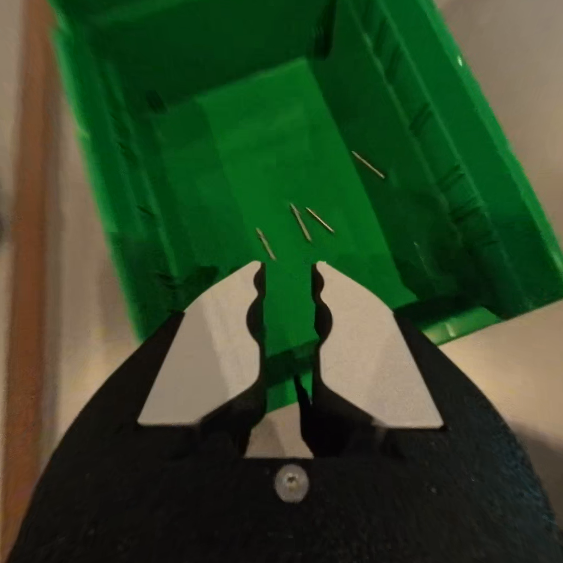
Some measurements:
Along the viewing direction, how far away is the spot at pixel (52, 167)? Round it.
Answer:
Depth: 27 cm.
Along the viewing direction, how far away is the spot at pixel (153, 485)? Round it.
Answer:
Depth: 5 cm.
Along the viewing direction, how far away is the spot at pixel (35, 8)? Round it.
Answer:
Depth: 27 cm.
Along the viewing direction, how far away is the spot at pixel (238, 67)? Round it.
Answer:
Depth: 26 cm.
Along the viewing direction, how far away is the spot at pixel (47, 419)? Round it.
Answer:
Depth: 23 cm.
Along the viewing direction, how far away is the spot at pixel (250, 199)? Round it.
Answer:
Depth: 26 cm.
